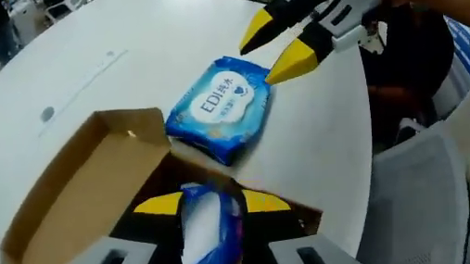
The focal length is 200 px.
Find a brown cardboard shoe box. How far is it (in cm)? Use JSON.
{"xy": [118, 163], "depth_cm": 19.7}
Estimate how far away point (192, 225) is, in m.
0.164
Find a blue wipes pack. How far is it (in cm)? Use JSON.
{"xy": [217, 118], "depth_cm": 26.0}
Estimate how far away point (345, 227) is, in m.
0.187
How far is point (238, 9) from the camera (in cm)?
58.4
